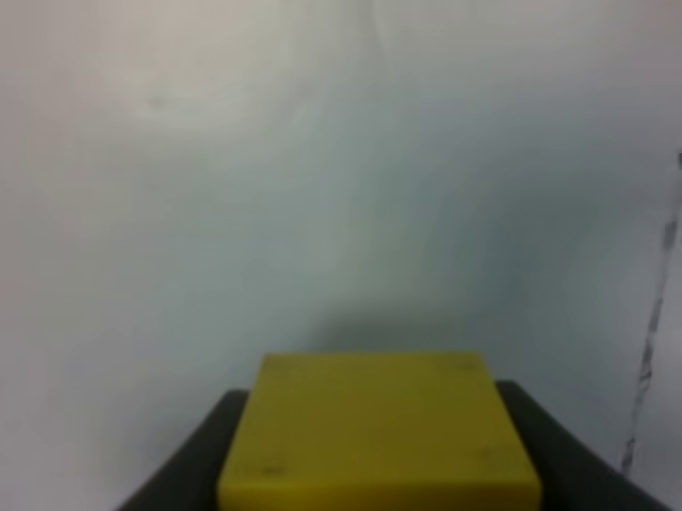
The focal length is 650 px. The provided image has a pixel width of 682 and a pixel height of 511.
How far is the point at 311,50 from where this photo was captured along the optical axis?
0.149 meters

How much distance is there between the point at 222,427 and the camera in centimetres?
11.2

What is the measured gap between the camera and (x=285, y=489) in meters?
0.090

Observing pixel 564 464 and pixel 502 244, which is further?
pixel 502 244

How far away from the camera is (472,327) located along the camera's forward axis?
0.164 m

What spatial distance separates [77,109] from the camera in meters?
0.149

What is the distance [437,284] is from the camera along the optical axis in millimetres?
160

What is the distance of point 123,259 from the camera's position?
155 mm

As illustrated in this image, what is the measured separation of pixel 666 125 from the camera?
6.05 inches

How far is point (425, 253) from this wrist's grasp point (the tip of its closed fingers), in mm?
52

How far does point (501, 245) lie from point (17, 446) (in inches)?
5.11

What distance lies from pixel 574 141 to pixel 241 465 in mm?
108

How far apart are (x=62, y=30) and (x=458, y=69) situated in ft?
0.294

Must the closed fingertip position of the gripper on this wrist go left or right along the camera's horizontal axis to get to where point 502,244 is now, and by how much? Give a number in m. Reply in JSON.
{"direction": "right", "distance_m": 0.037}

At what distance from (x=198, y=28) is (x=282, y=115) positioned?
0.027 meters

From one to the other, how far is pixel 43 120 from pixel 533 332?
12.8 cm

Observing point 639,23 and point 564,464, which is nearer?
point 564,464

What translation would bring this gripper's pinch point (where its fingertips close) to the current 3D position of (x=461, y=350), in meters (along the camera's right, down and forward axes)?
(0.028, -0.006, 0.045)

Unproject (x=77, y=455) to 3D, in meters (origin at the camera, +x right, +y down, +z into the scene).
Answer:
(-0.068, 0.051, 0.167)

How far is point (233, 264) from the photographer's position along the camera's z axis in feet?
0.522

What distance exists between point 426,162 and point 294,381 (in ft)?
0.216

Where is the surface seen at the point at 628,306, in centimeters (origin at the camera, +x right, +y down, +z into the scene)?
(7.1, 1.2, 16.2)

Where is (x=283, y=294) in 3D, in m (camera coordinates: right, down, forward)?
(-0.015, 0.009, 0.161)

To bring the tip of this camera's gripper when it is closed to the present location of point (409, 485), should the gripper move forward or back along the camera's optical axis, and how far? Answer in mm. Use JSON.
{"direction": "back", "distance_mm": 29}
